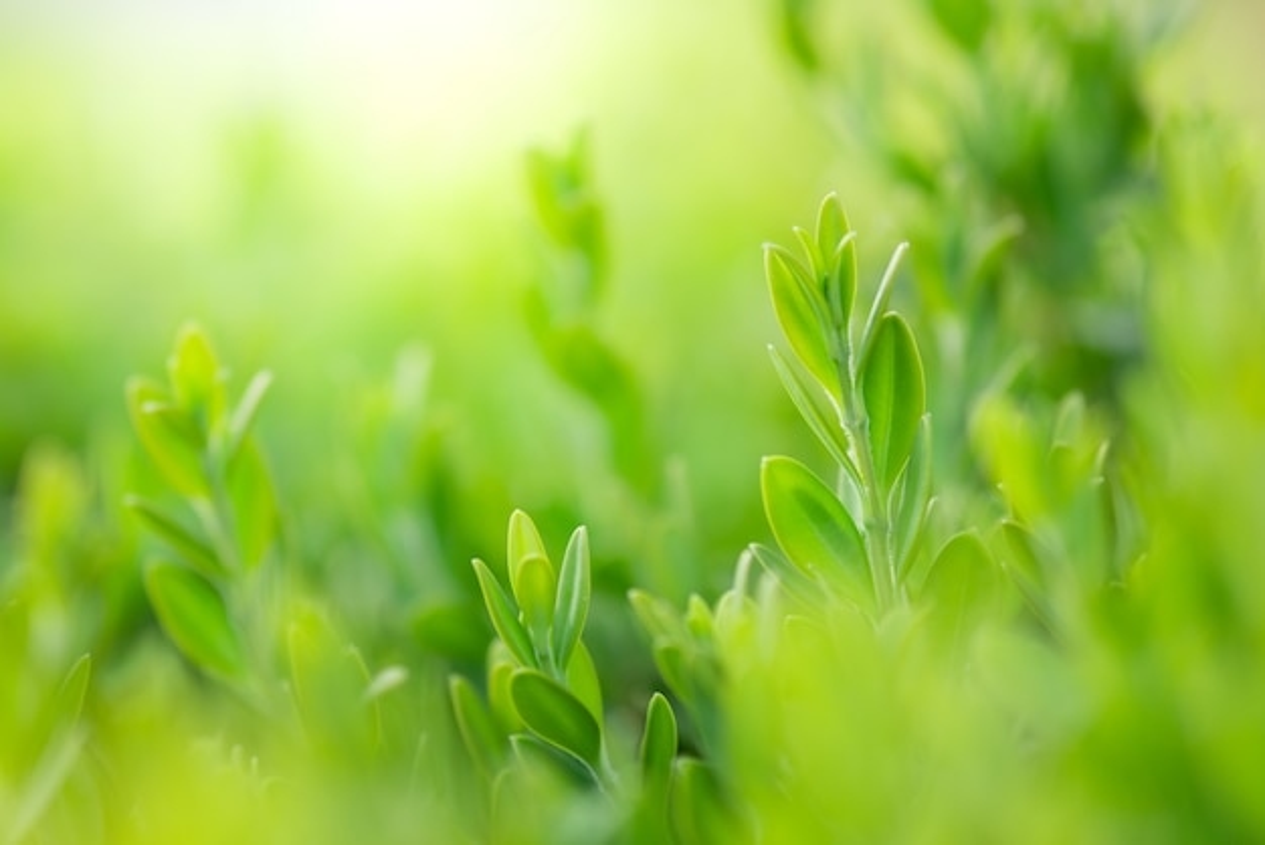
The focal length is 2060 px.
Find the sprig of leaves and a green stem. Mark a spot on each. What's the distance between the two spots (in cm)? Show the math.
Sprig of leaves: pixel (845, 421), depth ≈ 22.4 cm
Green stem: pixel (867, 476), depth ≈ 22.4 cm
Difference across the image ≈ 0.6 cm
Depth difference = 22.4 - 22.4 = 0.0 cm
Total distance = sqrt(difference across the image^2 + depth difference^2) = sqrt(0.6^2 + 0.0^2) = 0.6 cm
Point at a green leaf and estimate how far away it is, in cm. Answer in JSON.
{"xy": [892, 397], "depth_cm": 22.7}
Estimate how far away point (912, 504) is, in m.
0.232
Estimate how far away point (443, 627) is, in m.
0.277
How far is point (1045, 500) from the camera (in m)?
0.217
